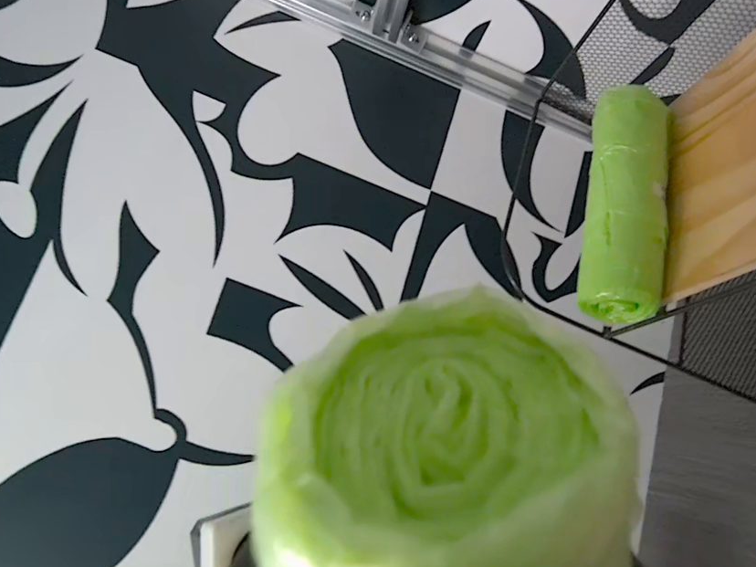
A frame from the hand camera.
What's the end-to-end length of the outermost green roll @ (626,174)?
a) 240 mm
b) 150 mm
b) 150 mm
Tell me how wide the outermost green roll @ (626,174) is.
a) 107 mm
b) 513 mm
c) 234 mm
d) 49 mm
d) 49 mm
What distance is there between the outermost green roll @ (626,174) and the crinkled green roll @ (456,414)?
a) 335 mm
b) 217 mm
a) 335 mm
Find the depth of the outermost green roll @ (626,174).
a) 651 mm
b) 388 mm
b) 388 mm
